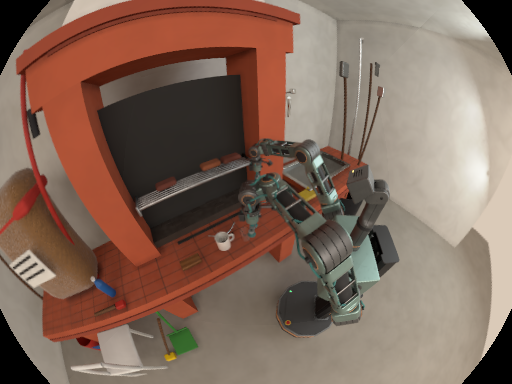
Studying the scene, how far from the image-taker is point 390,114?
200.2 cm

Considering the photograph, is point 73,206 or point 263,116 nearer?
point 263,116

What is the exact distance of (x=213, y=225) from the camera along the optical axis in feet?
3.943

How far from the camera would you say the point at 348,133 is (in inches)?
113.90

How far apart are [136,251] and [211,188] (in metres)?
0.702

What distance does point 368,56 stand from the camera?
1.761 m

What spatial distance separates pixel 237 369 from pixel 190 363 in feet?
1.485

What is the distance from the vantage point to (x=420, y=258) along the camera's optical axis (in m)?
1.533

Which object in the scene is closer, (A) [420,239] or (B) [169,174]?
(B) [169,174]

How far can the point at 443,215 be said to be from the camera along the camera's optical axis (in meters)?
1.619

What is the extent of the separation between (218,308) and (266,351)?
663 mm

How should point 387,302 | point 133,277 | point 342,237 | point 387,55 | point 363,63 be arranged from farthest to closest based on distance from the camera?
point 363,63 → point 387,55 → point 387,302 → point 133,277 → point 342,237

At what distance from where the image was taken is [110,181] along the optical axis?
596 mm

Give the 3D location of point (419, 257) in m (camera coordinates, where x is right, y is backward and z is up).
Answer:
(2.448, -1.551, -0.981)

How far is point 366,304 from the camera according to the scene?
1295 millimetres

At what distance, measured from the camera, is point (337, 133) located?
311.1cm

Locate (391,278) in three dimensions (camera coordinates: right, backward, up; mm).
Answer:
(1709, -1455, -1091)

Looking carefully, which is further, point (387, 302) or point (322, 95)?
point (322, 95)

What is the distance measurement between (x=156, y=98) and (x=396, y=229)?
129.50 inches

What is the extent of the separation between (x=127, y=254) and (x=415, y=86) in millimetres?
3880

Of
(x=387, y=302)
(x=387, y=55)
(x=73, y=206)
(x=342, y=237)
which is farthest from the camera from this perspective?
(x=387, y=55)

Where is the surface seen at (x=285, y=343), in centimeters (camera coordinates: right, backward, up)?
(27.6, -112.3, -142.0)

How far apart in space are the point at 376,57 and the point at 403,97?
0.808 metres
